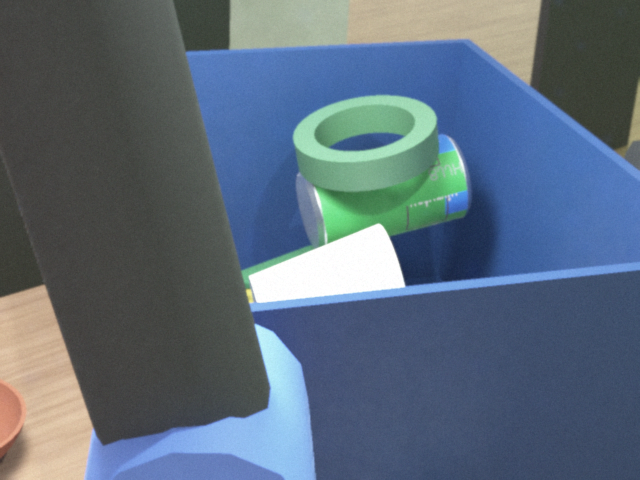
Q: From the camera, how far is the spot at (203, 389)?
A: Roughly 49.7 cm from the viewpoint.
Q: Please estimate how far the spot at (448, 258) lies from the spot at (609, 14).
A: My estimate is 262.6 cm.
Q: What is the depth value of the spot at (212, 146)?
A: Its depth is about 101.0 cm.
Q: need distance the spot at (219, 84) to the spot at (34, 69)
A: Close to 56.0 cm.
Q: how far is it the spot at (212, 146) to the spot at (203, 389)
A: Roughly 53.2 cm.
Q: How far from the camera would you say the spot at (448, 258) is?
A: Maybe 110.7 cm.
